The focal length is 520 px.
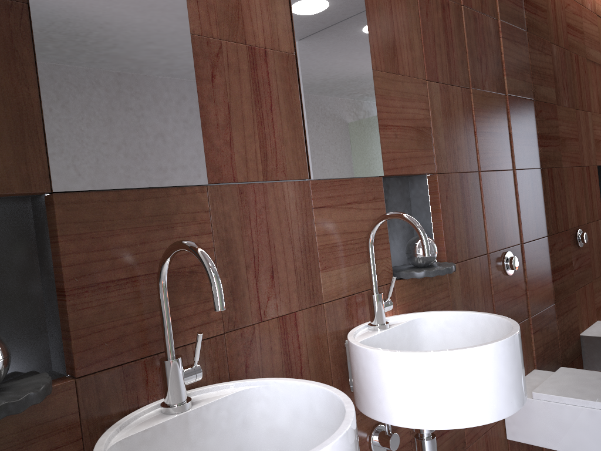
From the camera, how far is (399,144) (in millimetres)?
1627

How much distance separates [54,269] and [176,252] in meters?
0.21

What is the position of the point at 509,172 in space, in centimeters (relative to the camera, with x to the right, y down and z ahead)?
(87, -22, 218)

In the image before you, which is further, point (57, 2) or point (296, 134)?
point (296, 134)

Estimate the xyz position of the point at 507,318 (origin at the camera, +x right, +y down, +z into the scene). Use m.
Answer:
(0.52, 0.23, 1.31)

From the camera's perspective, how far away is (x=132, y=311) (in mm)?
964

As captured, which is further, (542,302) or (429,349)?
(542,302)

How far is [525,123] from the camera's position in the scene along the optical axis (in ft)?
7.62

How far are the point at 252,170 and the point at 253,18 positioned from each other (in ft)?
1.19

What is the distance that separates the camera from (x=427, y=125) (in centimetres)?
175

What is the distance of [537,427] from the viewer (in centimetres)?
192

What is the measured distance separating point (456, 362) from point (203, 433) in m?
0.53

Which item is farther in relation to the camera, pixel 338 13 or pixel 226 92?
pixel 338 13

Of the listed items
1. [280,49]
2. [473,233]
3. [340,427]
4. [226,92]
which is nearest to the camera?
[340,427]

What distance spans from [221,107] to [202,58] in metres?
0.11

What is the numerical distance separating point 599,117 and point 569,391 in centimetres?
116

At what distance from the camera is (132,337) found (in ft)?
3.15

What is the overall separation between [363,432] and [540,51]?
1906 millimetres

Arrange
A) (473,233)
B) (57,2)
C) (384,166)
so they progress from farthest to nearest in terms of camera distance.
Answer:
(473,233) > (384,166) > (57,2)

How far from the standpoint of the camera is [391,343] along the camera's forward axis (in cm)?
139

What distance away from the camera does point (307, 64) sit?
134 centimetres

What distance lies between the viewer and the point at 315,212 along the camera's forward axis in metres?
1.33

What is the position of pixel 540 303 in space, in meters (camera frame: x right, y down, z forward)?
(1.07, 0.35, 2.31)
